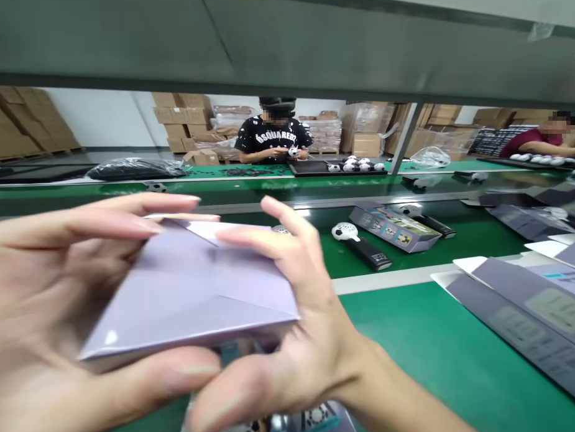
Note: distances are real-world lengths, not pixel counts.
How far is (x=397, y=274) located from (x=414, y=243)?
103 mm

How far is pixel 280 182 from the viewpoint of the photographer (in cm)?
136.4

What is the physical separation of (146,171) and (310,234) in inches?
45.65

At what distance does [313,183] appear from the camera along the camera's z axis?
1.202 m

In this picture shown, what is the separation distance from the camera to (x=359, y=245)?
1.394ft

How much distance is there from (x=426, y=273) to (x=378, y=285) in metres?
0.110

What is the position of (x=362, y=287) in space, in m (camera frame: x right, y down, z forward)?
(0.144, 0.181, 0.365)

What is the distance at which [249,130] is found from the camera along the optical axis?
123.3cm

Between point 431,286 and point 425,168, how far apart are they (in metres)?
1.337

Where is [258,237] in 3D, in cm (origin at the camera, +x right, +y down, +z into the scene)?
(-1.4, 1.3, 9.6)

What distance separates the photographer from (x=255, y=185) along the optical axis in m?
1.483

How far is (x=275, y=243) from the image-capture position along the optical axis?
0.094m

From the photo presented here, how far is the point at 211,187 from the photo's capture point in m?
1.186

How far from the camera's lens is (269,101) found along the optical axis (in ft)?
3.177

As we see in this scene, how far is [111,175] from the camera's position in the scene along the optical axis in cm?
97.7

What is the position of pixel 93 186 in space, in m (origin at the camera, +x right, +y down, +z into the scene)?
(-0.915, -0.188, 0.992)
